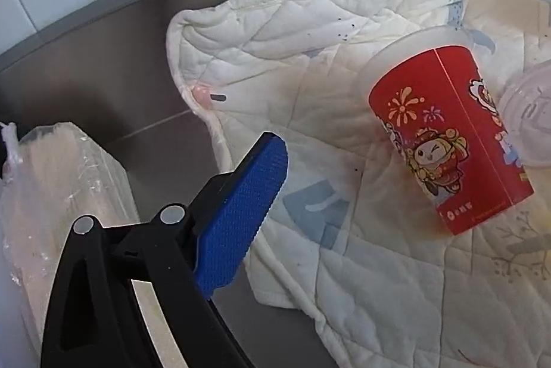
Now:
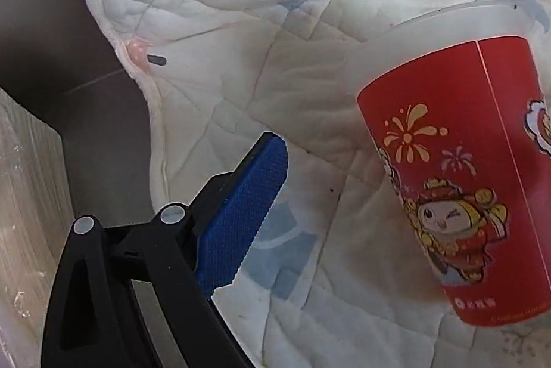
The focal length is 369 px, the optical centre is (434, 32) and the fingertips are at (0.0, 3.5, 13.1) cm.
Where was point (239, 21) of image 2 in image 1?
[276, 67]
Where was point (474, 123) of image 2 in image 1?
[439, 93]
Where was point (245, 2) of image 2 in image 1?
[282, 52]
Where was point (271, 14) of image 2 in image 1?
[298, 61]
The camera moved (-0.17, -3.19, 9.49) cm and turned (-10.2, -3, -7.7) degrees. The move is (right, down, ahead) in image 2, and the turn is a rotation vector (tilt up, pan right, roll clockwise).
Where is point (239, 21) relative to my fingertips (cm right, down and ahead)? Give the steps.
Match in image 1: (276, 67)
Lens distortion: too large to triangulate
Depth ≈ 18.6 cm
Right of the camera ≈ -11.0 cm
Down from the camera ≈ -0.6 cm
From the fingertips = (right, down, depth) - fingertips = (-11.0, -0.6, 18.6) - (0.0, 3.5, 13.1) = (-11.0, -4.1, 5.5) cm
If I closed now, would that point be between the fingertips? no
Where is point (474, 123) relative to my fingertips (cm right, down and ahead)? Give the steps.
Match in image 1: (439, 93)
Lens distortion: small
Without the rotation = (439, 93) rotated by (10.2, 3, 7.7) degrees = (454, 28)
Disparity in y = 28 - 123 = -95 px
Pixels from centre = 28 - 32 = -4 px
Depth = (focal length · move down - pixels from centre · move ahead) / disparity = (369 · (-3.19) - (-4) · 9.49) / (-95) = (-1177.11 - (-37.96)) / (-95) = -1139.15 / (-95) = 12.0 cm
Right of the camera = (x - centre x) · depth / focal length = (474 - 434) · 12.0 / 369 = 1.3 cm
Down from the camera = (y - centre y) · depth / focal length = (123 - 32) · 12.0 / 369 = 3.0 cm
From the fingertips = (right, down, depth) - fingertips = (1.3, 3.0, 12.0) - (0.0, 3.5, 13.1) = (1.3, -0.5, -1.1) cm
If I closed now, would that point be between the fingertips? yes
